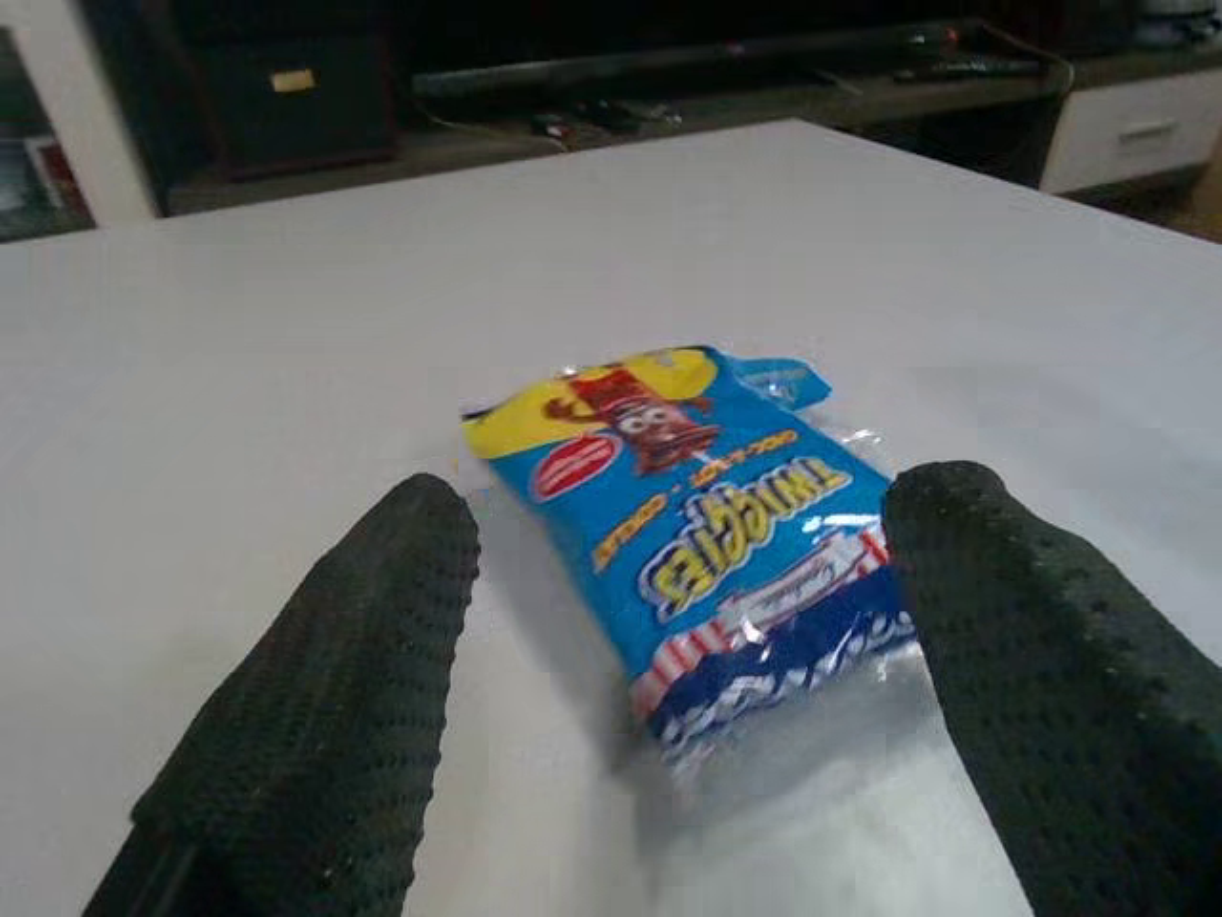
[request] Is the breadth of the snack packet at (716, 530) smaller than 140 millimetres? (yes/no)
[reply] yes
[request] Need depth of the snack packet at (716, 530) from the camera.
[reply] about 8.1 inches
